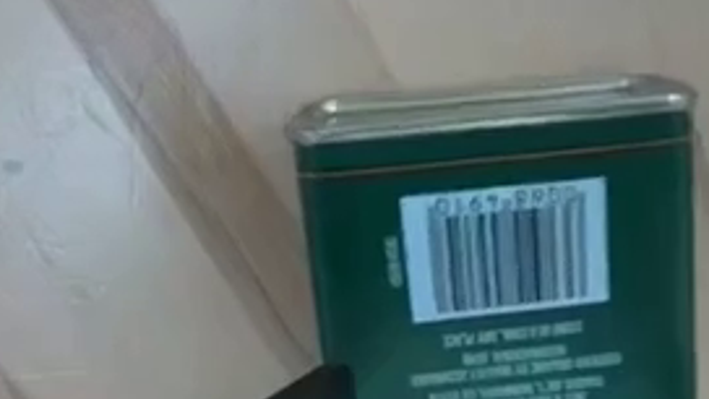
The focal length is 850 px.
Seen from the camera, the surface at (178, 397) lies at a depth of 15.9 cm.
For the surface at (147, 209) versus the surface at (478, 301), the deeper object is the surface at (147, 209).
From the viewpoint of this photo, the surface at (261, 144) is 14.8 cm away.
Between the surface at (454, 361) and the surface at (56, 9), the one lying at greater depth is the surface at (56, 9).
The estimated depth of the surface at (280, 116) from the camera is 14.7 cm.
